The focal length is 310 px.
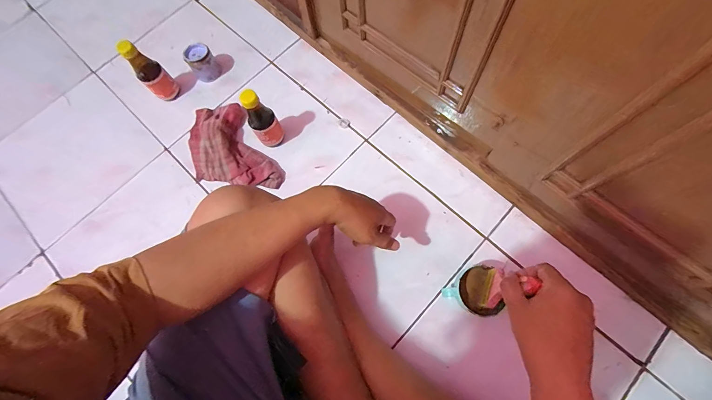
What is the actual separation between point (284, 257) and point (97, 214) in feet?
1.669

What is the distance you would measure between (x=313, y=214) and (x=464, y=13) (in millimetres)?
314

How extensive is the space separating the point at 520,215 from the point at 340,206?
388mm

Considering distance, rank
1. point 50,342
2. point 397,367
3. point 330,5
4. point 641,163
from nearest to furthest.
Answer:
point 50,342
point 641,163
point 397,367
point 330,5

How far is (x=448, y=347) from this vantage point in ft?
1.707

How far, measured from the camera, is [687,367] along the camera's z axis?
49.5 cm

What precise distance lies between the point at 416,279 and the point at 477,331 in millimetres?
127

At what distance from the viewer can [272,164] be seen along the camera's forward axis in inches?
24.44

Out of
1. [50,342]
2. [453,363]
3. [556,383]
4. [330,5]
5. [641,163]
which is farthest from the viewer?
[330,5]

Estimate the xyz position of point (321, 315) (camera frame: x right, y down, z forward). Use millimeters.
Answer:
(-46, 156, 425)

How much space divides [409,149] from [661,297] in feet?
1.548

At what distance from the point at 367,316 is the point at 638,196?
419 mm

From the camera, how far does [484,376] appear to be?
49.9 centimetres

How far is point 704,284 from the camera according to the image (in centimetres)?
40.7

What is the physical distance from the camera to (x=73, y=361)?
23.8cm

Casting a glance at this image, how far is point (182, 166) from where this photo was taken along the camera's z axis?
0.680 metres

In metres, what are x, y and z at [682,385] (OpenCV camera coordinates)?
(0.513, 0.291, 0.492)

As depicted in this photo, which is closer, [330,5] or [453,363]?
[453,363]

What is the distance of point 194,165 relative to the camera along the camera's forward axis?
649 mm

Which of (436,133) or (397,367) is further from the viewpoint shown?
(436,133)

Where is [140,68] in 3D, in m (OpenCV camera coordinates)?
(-0.450, -0.275, 0.655)

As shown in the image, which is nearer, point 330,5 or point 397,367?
point 397,367

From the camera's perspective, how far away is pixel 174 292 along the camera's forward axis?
31.3 centimetres
